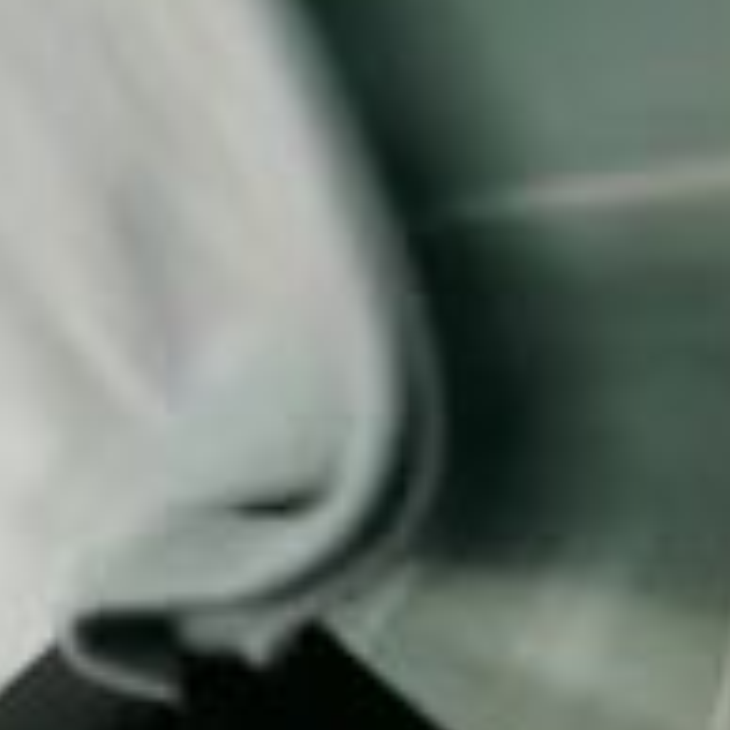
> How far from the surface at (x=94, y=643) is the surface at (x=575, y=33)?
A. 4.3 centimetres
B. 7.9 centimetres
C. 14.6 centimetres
B.
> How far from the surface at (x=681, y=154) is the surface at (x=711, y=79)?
0.7 centimetres
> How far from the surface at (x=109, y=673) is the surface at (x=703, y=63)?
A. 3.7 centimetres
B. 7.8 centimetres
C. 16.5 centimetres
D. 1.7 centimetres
B.
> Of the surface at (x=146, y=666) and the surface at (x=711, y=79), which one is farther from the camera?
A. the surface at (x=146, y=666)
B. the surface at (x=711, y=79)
A.
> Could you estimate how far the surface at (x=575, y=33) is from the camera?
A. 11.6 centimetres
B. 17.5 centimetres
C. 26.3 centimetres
A.
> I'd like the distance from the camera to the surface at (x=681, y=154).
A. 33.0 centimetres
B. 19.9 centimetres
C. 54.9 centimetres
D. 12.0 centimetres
D.
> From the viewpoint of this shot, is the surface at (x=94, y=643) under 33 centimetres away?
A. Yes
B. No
A.
